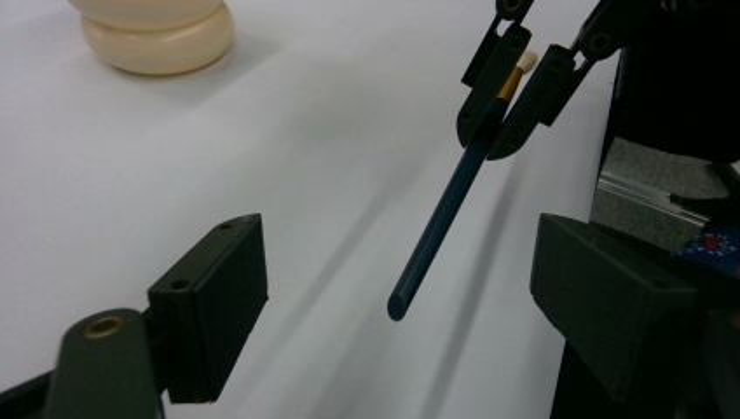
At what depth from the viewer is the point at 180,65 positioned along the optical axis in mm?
263

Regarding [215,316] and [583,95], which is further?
[583,95]

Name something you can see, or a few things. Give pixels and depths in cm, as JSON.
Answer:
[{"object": "dark blue pencil", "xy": [452, 201], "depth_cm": 12.2}]

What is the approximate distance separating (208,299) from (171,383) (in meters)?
0.017

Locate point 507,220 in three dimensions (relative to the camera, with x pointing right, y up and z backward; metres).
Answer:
(0.078, -0.006, -0.217)

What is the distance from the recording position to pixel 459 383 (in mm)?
156

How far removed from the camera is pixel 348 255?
0.191 meters

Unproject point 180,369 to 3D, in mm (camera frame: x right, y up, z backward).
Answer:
(-34, -29, -68)

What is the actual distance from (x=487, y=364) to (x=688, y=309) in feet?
0.365

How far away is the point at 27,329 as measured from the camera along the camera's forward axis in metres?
0.153

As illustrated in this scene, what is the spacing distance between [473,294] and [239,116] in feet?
0.609

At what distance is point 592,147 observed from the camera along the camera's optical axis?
270 mm

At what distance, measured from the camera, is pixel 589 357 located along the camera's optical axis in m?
0.078

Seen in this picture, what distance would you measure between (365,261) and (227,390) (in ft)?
0.269

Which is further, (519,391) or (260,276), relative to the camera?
(519,391)

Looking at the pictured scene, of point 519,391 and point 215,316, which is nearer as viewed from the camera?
point 215,316

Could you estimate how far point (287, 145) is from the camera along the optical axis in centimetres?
23.9

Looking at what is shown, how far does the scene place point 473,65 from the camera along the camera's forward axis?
5.38 inches
